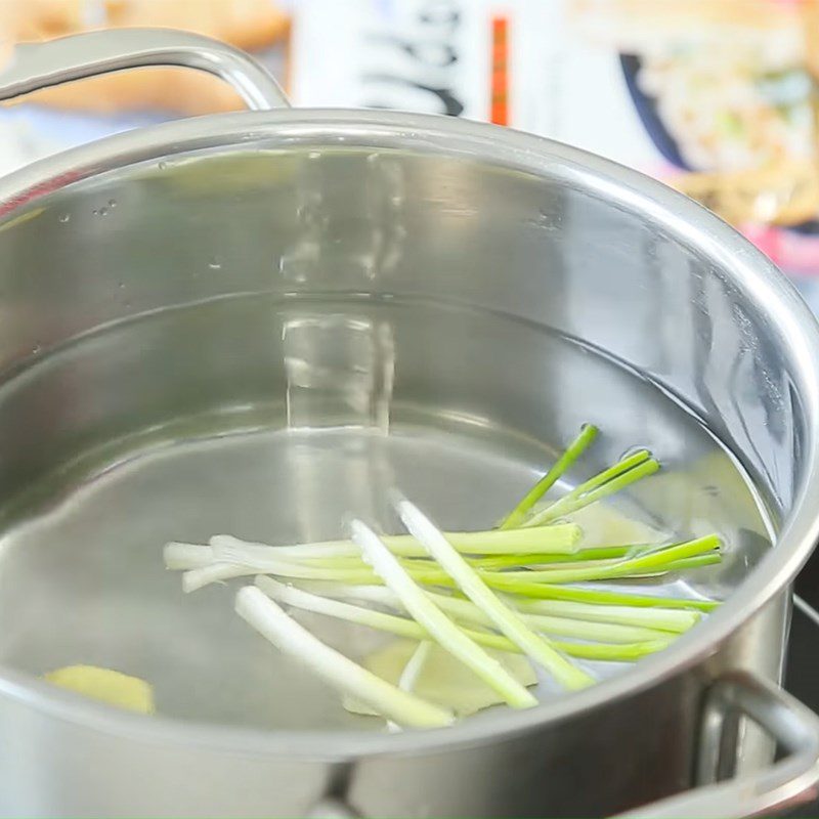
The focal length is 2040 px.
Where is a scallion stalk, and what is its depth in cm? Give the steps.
Pixel: (336, 663)
Opposite edges: (235, 600), (442, 727)
Size in pixels = √((442 − 235)² + (727 − 600)²) = 243 px
Physical size ≈ 5.9 cm
Depth = focal length × physical size ÷ size in pixels = 2040 × 5.9 ÷ 243 = 49.5 cm
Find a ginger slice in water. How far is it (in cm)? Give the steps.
Pixel: (105, 687)
Opposite edges: (43, 675), (153, 699)
Size in pixels = √((153 − 43)² + (699 − 675)²) = 113 px
Physical size ≈ 2.7 cm
Depth = focal length × physical size ÷ size in pixels = 2040 × 2.7 ÷ 113 = 48.7 cm
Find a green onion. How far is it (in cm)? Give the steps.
Pixel: (422, 634)
Opposite edges: (256, 585), (664, 646)
Size in pixels = √((664 − 256)² + (646 − 585)²) = 413 px
Physical size ≈ 10.3 cm
Depth = focal length × physical size ÷ size in pixels = 2040 × 10.3 ÷ 413 = 50.9 cm
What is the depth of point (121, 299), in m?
0.56
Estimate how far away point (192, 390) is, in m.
0.58
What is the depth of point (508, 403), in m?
0.58
